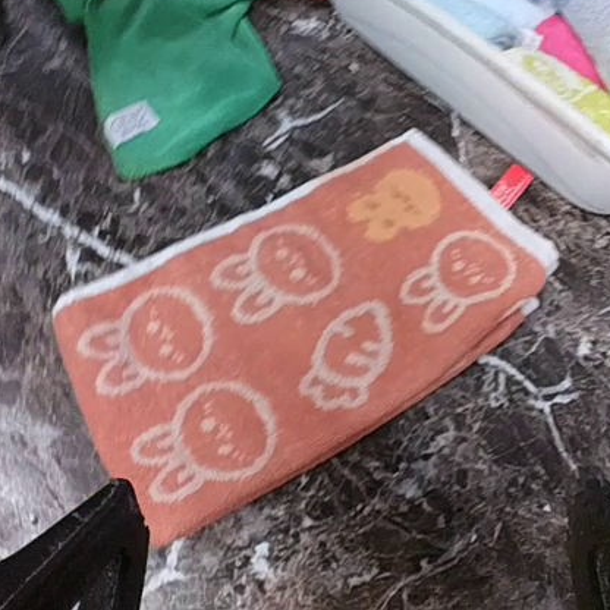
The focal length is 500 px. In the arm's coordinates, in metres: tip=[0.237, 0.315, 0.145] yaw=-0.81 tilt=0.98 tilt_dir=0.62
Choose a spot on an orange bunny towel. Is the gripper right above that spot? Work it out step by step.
Orange bunny towel: pixel (298, 333)
Going straight down, the gripper lands at: (299, 517)
Gap right in the image ~ -0.004 m
Gap up in the image ~ 0.087 m
Image right, in the arm's axes = (cos(yaw), sin(yaw)) = (cos(-0.81), sin(-0.81)) = (0.689, -0.724)
Image up, in the arm's axes = (-sin(yaw), cos(yaw)) = (0.724, 0.689)
Move = gap right * image right + gap up * image up = -0.004 * (0.689, -0.724) + 0.087 * (0.724, 0.689) = (0.060, 0.063) m
Goal = tip + move = (0.237, 0.315) + (0.060, 0.063) = (0.297, 0.378) m
Distance to move = sqrt(0.060**2 + 0.063**2) = 0.087 m
Lined up (within 0.02 m)? 0.087 >= 0.02, so no
